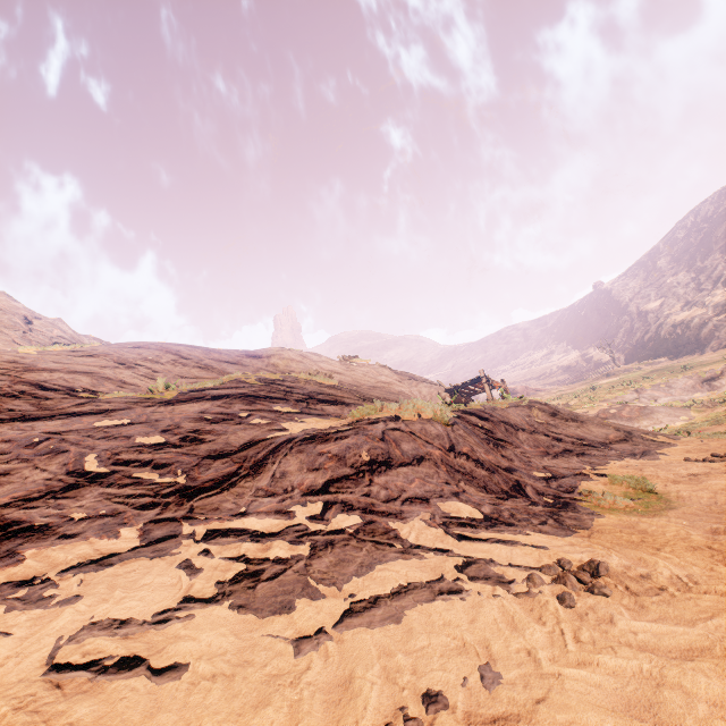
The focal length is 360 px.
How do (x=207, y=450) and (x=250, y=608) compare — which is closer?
(x=250, y=608)

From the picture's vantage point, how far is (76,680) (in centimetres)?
194

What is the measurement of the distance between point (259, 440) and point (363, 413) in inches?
67.9

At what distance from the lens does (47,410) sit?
22.9 feet

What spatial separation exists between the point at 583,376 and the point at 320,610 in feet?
265

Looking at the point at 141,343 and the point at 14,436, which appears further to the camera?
the point at 141,343

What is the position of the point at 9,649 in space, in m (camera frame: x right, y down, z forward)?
(-2.11, 1.71, 2.17)

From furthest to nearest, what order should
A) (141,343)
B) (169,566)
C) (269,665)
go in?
(141,343) → (169,566) → (269,665)

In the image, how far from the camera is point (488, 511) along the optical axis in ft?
13.7

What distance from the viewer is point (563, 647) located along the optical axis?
6.63 ft

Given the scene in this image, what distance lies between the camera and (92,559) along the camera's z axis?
10.1 ft

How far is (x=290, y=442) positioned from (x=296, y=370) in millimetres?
9771

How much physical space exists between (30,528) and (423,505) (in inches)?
159

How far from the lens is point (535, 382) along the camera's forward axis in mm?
78188

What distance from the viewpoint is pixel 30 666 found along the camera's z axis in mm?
2035

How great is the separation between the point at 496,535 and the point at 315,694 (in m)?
2.37

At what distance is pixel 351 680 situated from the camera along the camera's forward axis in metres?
1.85

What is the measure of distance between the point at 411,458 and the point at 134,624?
3.32m

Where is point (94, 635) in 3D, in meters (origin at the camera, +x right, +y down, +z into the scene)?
(-1.65, 1.68, 2.24)

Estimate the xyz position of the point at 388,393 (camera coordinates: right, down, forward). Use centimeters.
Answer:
(102, 120, 1448)

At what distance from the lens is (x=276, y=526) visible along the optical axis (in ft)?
11.6

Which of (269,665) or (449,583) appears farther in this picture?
(449,583)

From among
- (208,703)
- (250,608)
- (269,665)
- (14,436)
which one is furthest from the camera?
(14,436)
